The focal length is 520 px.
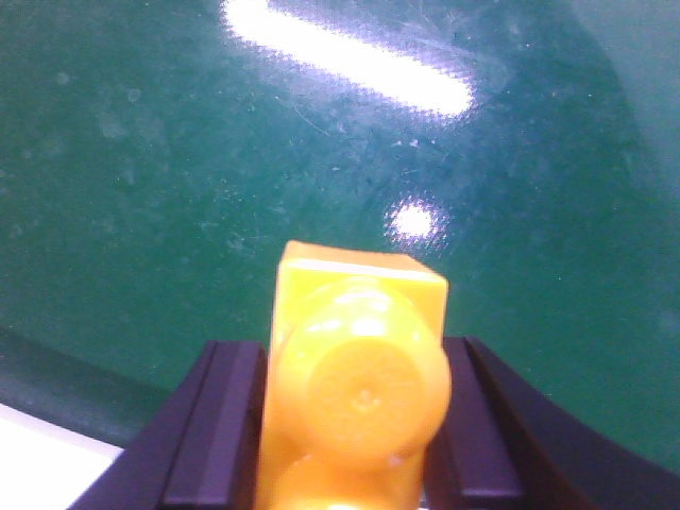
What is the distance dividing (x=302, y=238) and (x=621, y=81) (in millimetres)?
235

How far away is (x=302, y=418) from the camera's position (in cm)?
8.1

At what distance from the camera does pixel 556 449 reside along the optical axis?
0.242ft

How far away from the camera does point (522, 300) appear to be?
0.304 m

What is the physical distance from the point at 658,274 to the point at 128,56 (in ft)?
1.120

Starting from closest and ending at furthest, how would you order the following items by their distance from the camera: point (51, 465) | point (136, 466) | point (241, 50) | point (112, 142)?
point (136, 466), point (51, 465), point (112, 142), point (241, 50)

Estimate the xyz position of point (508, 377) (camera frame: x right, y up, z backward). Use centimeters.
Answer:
(3.1, -2.5, -9.6)

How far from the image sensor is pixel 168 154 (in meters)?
0.304

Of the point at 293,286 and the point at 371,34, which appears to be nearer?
the point at 293,286

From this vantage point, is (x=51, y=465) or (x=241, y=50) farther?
(x=241, y=50)

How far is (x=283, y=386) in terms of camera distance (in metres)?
0.083

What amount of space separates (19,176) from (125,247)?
0.071 m

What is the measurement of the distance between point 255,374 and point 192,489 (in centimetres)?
3.0

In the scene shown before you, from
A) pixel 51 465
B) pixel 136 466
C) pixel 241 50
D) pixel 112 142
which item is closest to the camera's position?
pixel 136 466

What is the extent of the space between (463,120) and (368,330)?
0.901ft

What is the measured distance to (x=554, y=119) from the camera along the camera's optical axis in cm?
33.5

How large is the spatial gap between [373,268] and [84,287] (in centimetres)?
23.2

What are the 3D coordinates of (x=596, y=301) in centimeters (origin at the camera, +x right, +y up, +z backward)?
(14.9, -3.6, -30.7)

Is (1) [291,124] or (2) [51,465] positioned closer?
(2) [51,465]

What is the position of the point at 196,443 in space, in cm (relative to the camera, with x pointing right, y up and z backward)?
(-2.2, -3.2, -8.2)

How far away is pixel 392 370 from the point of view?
8.0 cm

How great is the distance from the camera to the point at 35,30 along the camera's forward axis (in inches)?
12.51

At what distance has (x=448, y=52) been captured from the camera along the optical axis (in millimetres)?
342
